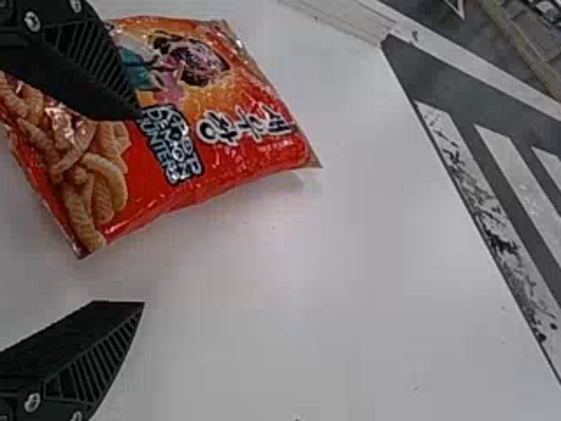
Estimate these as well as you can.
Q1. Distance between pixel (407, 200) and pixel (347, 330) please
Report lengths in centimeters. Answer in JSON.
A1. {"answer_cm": 19.6}

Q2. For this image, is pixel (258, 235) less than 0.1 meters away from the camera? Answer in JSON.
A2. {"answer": false}

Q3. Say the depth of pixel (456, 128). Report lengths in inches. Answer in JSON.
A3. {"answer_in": 109.9}

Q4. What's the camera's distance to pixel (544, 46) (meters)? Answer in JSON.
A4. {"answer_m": 6.440}

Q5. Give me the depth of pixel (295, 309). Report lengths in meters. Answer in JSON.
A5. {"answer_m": 0.271}

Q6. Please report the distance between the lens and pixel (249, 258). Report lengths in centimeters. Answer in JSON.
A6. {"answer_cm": 27.4}

